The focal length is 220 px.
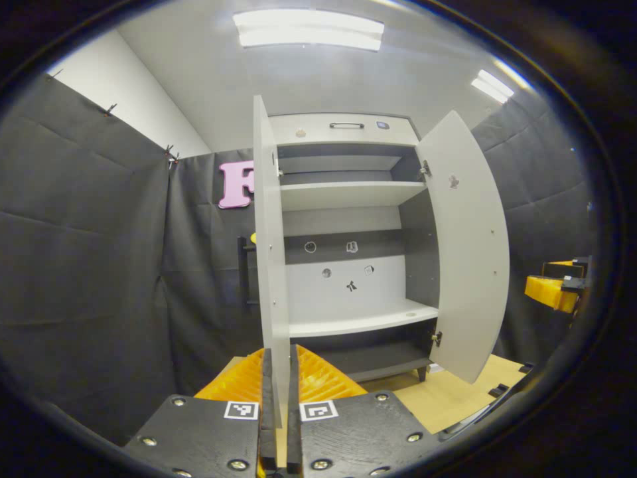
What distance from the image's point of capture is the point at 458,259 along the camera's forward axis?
165 millimetres

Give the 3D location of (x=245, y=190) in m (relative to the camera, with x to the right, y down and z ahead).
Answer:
(-0.126, -0.097, 0.346)

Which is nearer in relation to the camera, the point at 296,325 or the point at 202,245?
the point at 296,325

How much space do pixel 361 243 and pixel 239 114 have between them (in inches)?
26.10

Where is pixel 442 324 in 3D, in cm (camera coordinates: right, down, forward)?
(13.5, 9.8, 17.8)

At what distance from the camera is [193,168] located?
335mm

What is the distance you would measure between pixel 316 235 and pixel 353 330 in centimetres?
13.9

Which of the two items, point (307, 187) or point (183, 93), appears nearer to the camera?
point (307, 187)

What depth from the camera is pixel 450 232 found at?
0.17 metres

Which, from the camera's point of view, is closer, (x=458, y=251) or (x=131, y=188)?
(x=458, y=251)

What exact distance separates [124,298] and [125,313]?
0.03m

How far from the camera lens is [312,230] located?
10.58 inches

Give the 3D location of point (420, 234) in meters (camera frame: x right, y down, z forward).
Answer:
(0.124, -0.007, 0.236)

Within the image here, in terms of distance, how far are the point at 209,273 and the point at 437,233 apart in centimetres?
32.9

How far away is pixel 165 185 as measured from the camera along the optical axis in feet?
0.99

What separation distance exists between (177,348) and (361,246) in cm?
36.6

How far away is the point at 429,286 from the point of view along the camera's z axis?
217mm

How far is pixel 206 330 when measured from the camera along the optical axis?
0.950ft

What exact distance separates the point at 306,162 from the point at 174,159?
30.9cm

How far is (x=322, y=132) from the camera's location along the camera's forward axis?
0.20 metres

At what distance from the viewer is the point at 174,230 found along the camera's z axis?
0.30m

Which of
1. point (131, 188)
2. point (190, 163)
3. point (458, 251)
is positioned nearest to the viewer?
point (458, 251)

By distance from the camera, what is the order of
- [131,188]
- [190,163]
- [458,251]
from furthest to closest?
[190,163]
[131,188]
[458,251]
